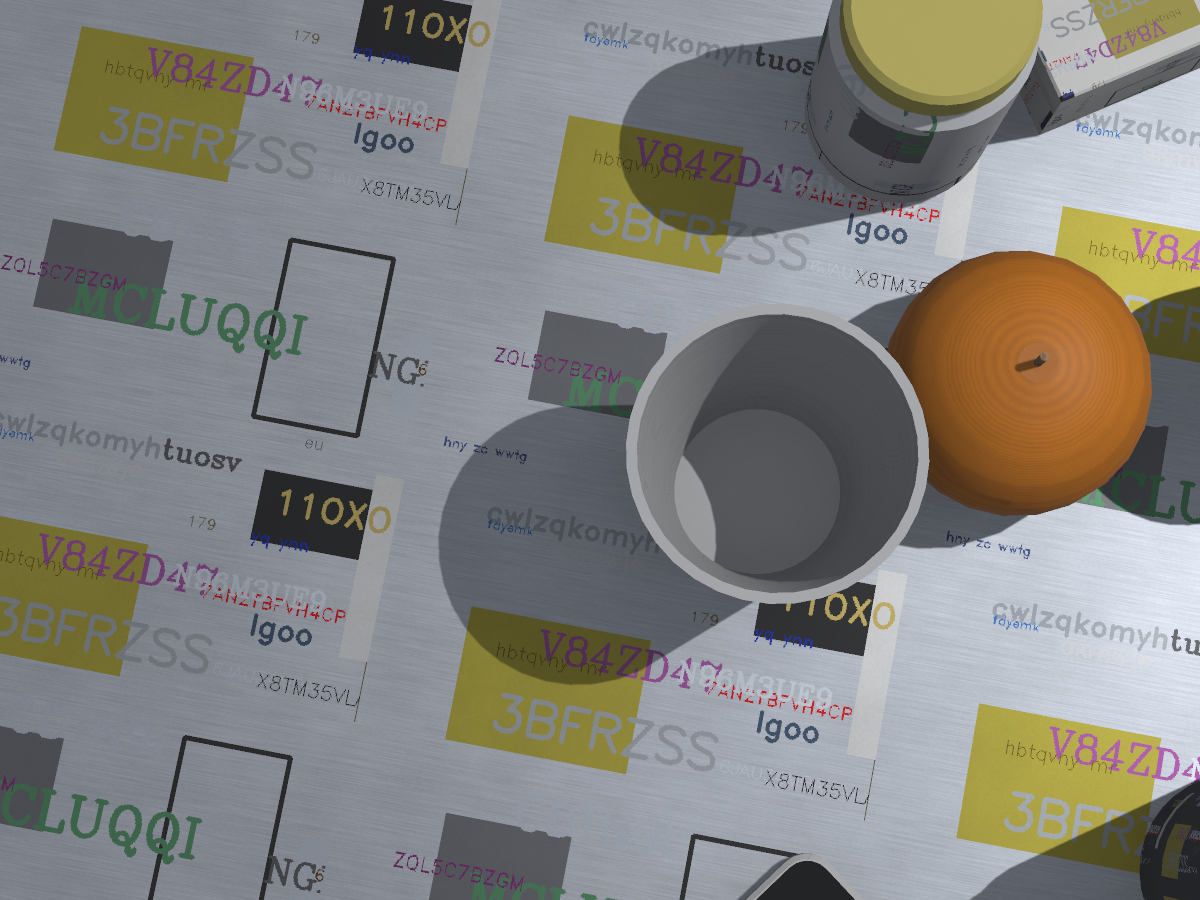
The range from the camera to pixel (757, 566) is 72 cm.
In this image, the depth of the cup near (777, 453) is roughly 72 cm.
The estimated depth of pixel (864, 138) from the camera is 68 cm.
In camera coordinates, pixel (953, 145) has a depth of 67 cm.
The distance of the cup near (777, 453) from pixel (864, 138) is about 11 cm.
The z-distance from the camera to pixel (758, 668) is 72 cm.
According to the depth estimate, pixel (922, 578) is 72 cm from the camera.
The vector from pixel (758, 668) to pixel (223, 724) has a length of 17 cm.
